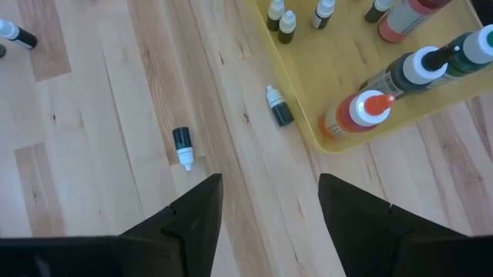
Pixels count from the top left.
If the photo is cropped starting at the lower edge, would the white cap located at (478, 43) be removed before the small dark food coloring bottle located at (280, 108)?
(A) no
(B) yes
A
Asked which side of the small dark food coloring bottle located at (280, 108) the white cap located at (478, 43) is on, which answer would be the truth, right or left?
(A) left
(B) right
B
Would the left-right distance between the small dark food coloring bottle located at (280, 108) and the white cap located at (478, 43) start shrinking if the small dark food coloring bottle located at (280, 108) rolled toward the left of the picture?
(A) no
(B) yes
A
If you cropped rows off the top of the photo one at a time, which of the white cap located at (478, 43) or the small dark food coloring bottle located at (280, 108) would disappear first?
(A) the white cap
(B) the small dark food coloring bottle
A
